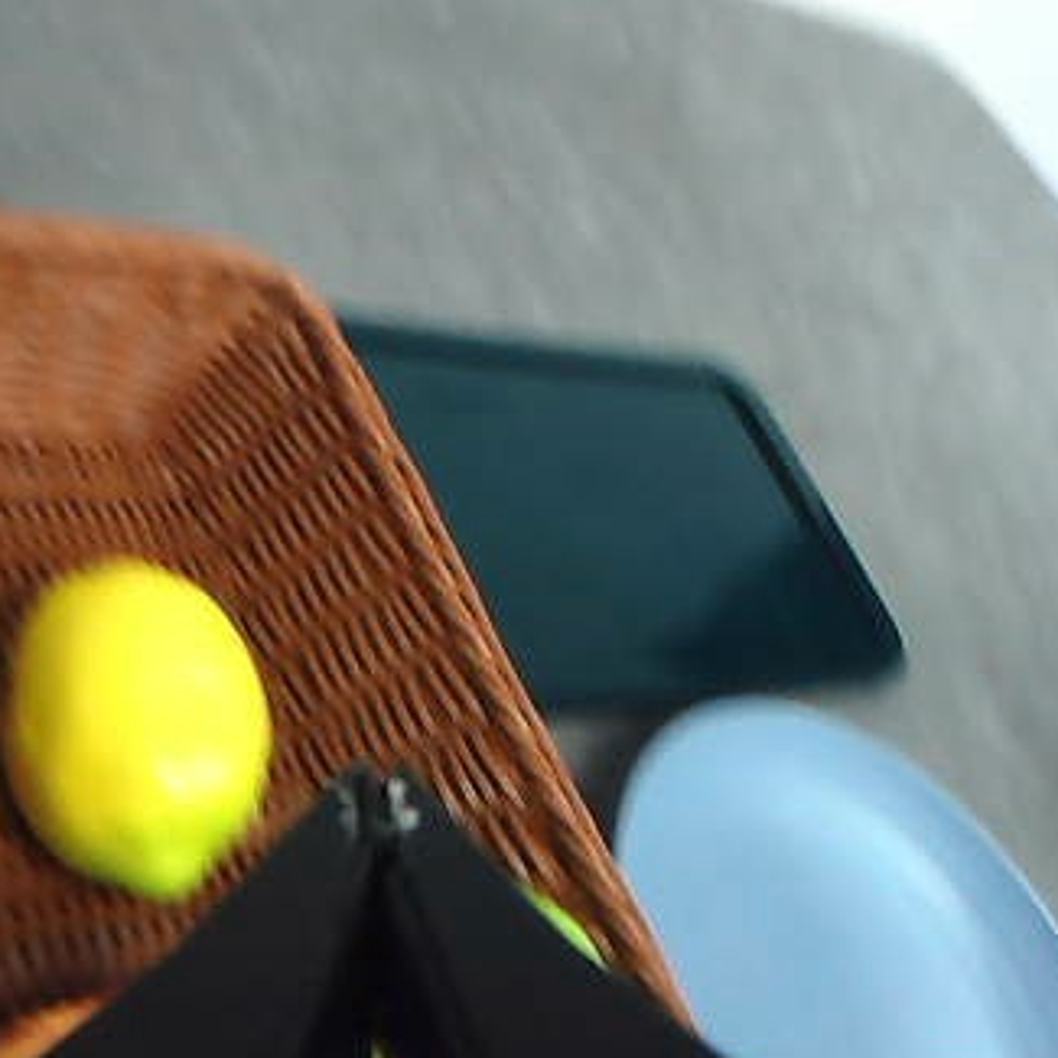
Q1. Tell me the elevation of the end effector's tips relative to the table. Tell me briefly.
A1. The drop is 8.2 inches.

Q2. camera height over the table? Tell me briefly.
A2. It's 12.2 inches up.

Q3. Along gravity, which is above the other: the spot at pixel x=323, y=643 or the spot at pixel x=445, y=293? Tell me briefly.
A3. It's the spot at pixel x=323, y=643.

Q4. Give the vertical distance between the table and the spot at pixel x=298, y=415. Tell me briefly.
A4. It's 2.0 inches up.

